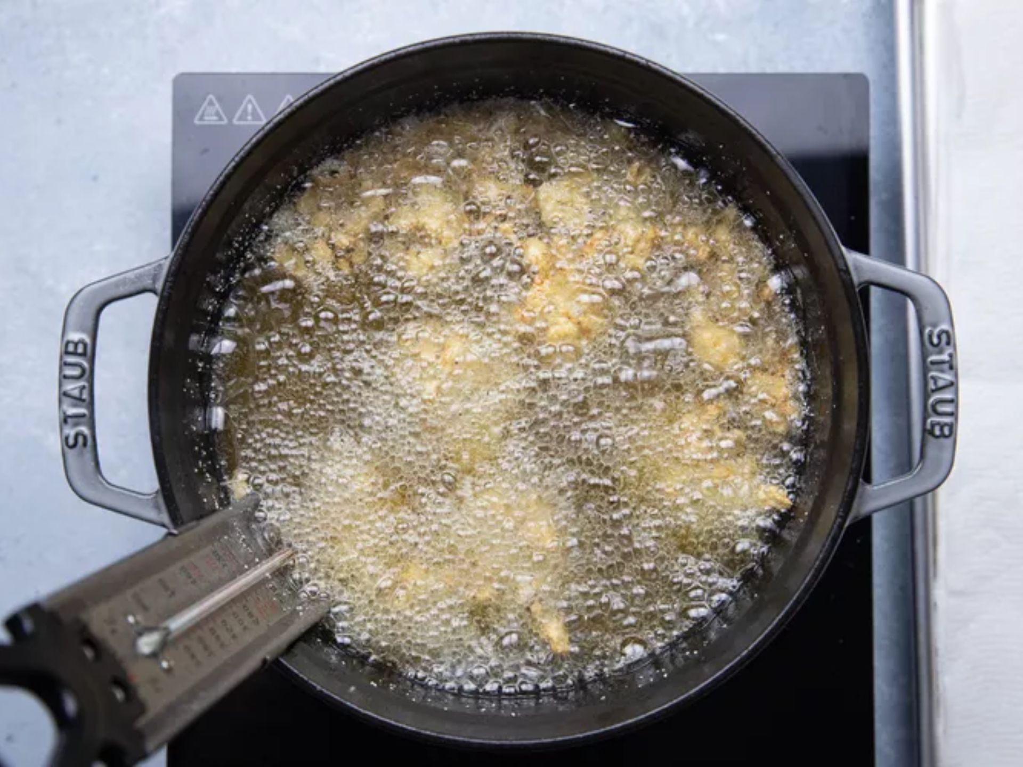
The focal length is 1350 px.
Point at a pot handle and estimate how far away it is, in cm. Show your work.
Pixel: (934, 383)
Edge pixels: (916, 272), (922, 493)
Size in pixels = sqrt((922 - 916)^2 + (493 - 272)^2) = 221 px
Actual size ≈ 8.2 cm
Distance from the camera = focal length * actual size / size in pixels = 1350 * 8.2 / 221 = 50.1 cm
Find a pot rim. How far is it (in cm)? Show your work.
Pixel: (859, 384)
Edge pixels: (307, 93), (772, 635)
Size in pixels = sqrt((772 - 307)^2 + (635 - 93)^2) = 714 px
Actual size ≈ 26.6 cm
Distance from the camera = focal length * actual size / size in pixels = 1350 * 26.6 / 714 = 50.3 cm
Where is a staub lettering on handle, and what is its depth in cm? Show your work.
Pixel: (940, 383)
Edge pixels: (939, 325), (942, 438)
Size in pixels = sqrt((942 - 939)^2 + (438 - 325)^2) = 113 px
Actual size ≈ 4.2 cm
Distance from the camera = focal length * actual size / size in pixels = 1350 * 4.2 / 113 = 50.2 cm
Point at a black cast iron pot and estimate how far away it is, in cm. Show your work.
Pixel: (699, 144)
Edge pixels: (73, 304), (950, 414)
Size in pixels = sqrt((950 - 73)^2 + (414 - 304)^2) = 884 px
Actual size ≈ 34.9 cm
Distance from the camera = focal length * actual size / size in pixels = 1350 * 34.9 / 884 = 53.3 cm
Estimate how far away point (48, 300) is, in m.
0.611
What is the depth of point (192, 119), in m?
0.586
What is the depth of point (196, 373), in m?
0.558
